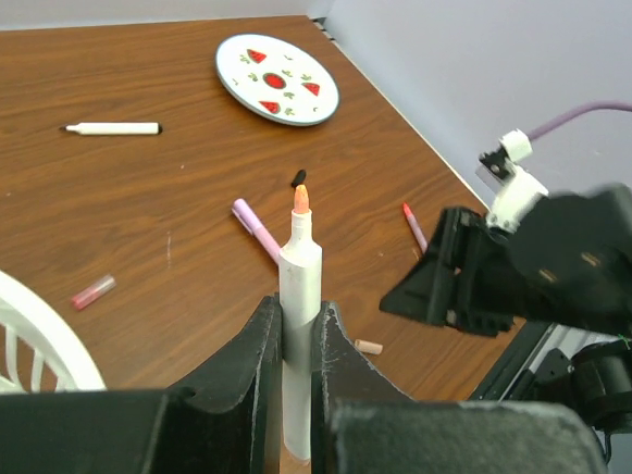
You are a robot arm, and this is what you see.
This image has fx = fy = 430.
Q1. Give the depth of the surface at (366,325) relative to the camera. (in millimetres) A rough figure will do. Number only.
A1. 506

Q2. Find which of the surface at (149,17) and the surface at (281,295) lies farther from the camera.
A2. surface at (149,17)

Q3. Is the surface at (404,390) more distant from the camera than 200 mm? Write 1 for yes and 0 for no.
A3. 0

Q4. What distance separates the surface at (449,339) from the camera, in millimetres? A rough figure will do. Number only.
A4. 546

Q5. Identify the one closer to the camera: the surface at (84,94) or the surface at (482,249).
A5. surface at (482,249)

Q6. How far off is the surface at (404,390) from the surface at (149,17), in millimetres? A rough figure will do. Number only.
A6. 733

